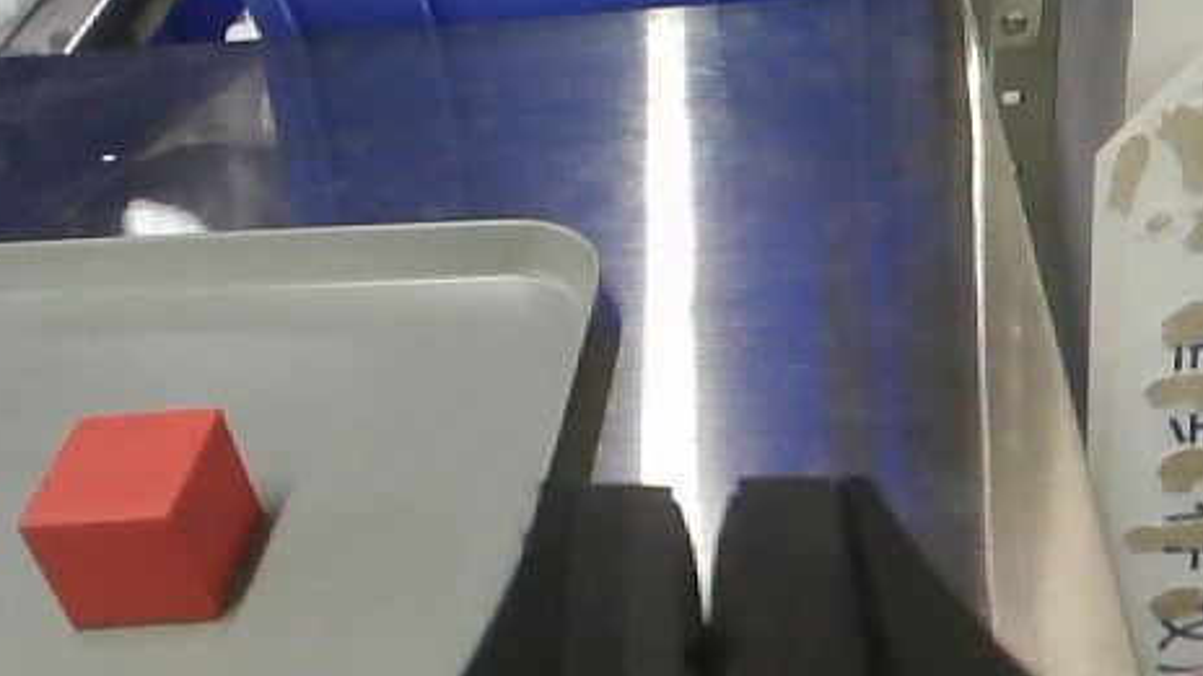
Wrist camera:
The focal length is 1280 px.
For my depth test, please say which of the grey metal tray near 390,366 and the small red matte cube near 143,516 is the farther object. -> The grey metal tray.
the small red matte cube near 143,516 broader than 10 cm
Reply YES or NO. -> NO.
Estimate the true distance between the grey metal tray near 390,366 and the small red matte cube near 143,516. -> Roughly 9.7 cm.
